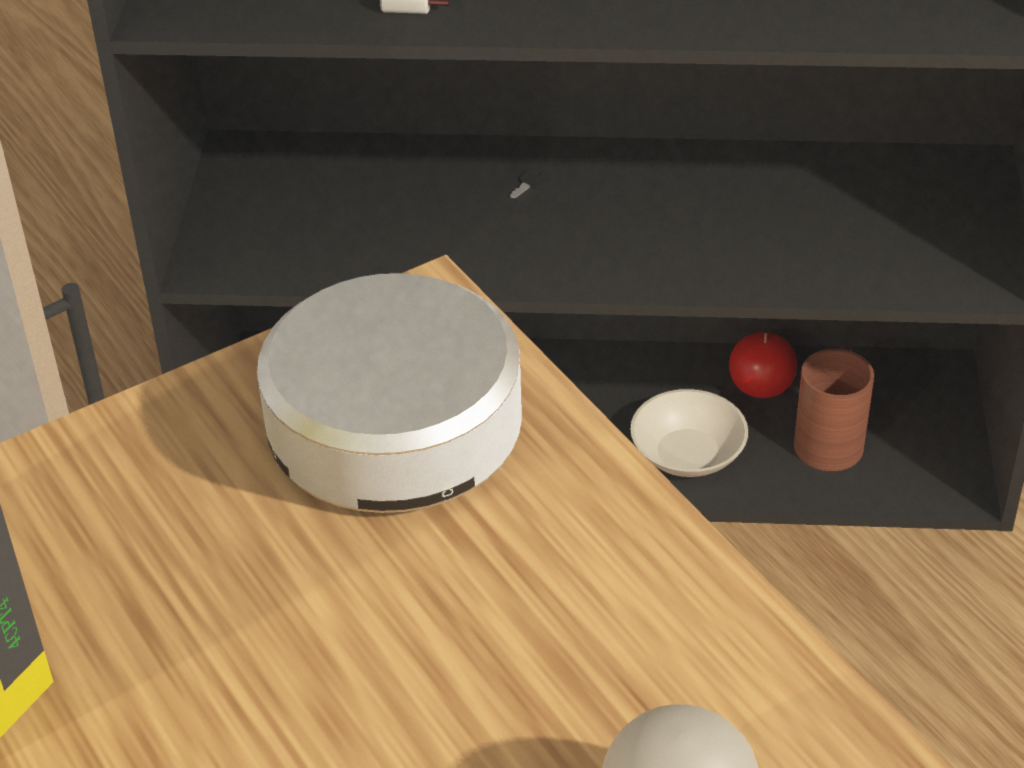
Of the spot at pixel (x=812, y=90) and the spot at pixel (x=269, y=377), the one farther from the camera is the spot at pixel (x=812, y=90).
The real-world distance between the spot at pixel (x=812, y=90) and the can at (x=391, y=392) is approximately 1202 mm.
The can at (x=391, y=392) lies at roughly 613 mm from the camera.
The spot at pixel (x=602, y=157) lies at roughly 1772 mm from the camera.
